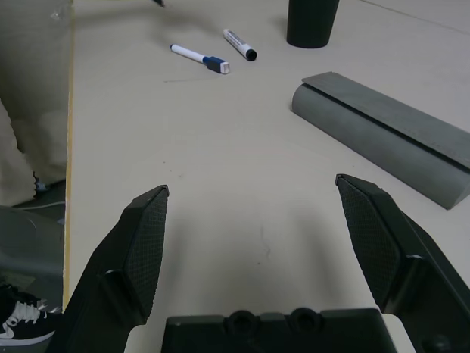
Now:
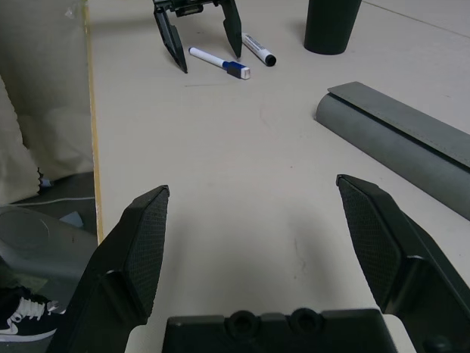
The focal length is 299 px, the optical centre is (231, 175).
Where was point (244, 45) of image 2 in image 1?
[226, 40]
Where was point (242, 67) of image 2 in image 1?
[221, 61]
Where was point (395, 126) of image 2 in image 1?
[365, 113]
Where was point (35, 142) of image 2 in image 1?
[30, 146]
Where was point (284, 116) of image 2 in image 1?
[261, 108]
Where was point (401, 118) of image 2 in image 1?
[372, 105]
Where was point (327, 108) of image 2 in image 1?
[301, 98]
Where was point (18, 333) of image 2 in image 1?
[14, 337]
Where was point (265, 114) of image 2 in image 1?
[242, 107]
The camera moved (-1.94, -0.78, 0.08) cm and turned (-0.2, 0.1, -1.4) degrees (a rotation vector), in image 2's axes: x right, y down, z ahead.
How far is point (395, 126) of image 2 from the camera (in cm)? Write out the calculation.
In image 1: (365, 113)
Lens distortion: small
Corrected for the turn = (365, 113) rotated by (0.2, -0.1, 1.4) degrees = (366, 115)
Shift in x = 366 - 395 = -29 px
Pixels from centre = 366 - 231 = 135 px
Depth = (focal length · move right - pixels from centre · move ahead) / shift = (299 · (-1.94) - 135 · 0.08) / (-29) = (-580.06 - 10.8) / (-29) = -590.86 / (-29) = 20.4 cm
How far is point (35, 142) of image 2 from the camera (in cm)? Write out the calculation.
In image 1: (30, 146)
Lens distortion: small
Corrected for the turn = (30, 146) rotated by (0.2, -0.1, 1.4) degrees = (30, 140)
Shift in x = 30 - 35 = -5 px, too small to triangulate
Estimated depth ≈ 103.6 cm
